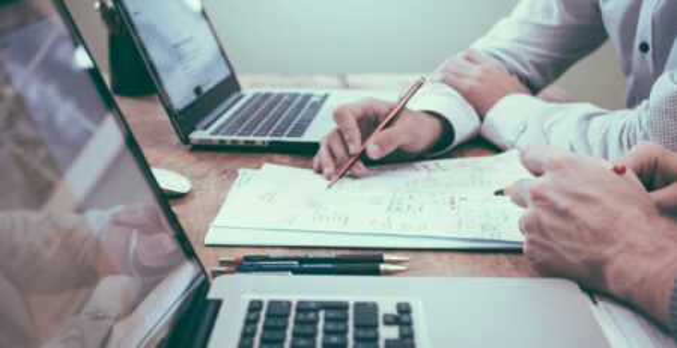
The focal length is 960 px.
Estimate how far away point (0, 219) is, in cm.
57.1
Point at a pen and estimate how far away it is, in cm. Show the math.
Location: (313, 268)
Edges: (212, 268), (405, 268)
Apparent span = 405 - 212 = 193 px
Real span ≈ 14.6 cm
Depth = focal length × real span / apparent span = 960 × 14.6 / 193 = 72.6 cm
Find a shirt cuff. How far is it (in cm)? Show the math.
Location: (447, 110)
Edges: (421, 88), (476, 134)
Apparent span = √((476 - 421)² + (134 - 88)²) = 72 px
Real span ≈ 7.7 cm
Depth = focal length × real span / apparent span = 960 × 7.7 / 72 = 102.7 cm
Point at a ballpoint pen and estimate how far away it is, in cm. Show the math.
Location: (313, 259)
Edges: (218, 259), (408, 258)
Apparent span = √((408 - 218)² + (259 - 258)²) = 190 px
Real span ≈ 14.6 cm
Depth = focal length × real span / apparent span = 960 × 14.6 / 190 = 73.8 cm
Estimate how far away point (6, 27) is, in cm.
60.8
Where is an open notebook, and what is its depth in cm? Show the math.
Location: (376, 208)
Edges: (214, 220), (518, 208)
Apparent span = √((518 - 214)² + (220 - 208)²) = 304 px
Real span ≈ 26.0 cm
Depth = focal length × real span / apparent span = 960 × 26.0 / 304 = 82.1 cm
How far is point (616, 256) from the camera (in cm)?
70.8
